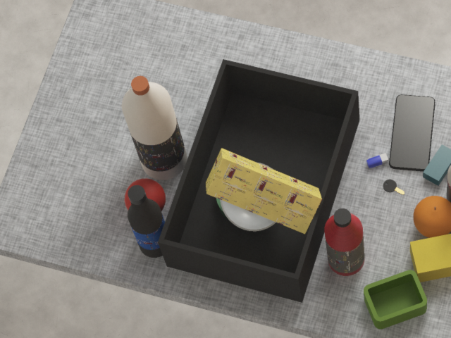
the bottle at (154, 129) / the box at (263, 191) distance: 0.22 metres
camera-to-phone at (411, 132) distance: 3.03 metres
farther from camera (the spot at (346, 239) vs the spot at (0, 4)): the spot at (0, 4)
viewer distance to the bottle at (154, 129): 2.86 metres
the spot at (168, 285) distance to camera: 2.96 metres
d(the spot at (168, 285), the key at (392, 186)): 0.45 metres
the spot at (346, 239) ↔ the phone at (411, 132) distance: 0.33 metres
